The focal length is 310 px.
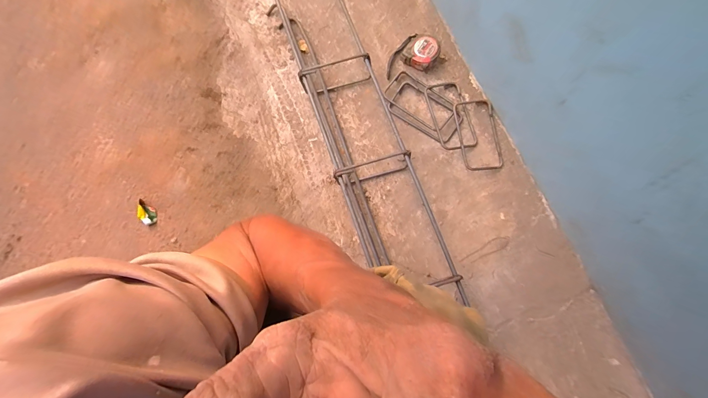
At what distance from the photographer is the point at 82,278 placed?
17.3 centimetres

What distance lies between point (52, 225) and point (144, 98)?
321 millimetres

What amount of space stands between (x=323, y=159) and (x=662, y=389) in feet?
2.38

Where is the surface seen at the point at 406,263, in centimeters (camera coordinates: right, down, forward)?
(10.2, 12.7, 60.8)

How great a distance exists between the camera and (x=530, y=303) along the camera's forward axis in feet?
1.88

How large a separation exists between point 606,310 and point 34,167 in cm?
117.5

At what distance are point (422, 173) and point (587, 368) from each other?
45.8cm

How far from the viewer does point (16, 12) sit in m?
0.75

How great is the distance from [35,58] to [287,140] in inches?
24.52

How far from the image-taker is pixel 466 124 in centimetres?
64.8

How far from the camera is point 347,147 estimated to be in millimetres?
661

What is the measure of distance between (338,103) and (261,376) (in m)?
0.65

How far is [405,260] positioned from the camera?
2.000ft

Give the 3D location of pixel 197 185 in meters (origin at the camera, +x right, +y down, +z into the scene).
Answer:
(-0.325, -0.027, 0.647)

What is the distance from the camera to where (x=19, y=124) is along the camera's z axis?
677mm

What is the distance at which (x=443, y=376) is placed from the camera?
74 millimetres

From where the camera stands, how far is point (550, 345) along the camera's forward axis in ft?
1.84

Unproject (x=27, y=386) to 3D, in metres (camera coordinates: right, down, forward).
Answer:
(-0.113, 0.065, 0.107)

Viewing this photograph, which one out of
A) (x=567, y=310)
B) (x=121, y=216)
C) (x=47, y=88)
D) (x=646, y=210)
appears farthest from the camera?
(x=47, y=88)

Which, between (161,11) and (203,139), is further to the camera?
(161,11)

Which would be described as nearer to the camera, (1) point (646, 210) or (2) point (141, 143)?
(1) point (646, 210)

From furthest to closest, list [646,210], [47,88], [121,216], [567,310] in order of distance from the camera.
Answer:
[47,88] > [121,216] > [567,310] > [646,210]
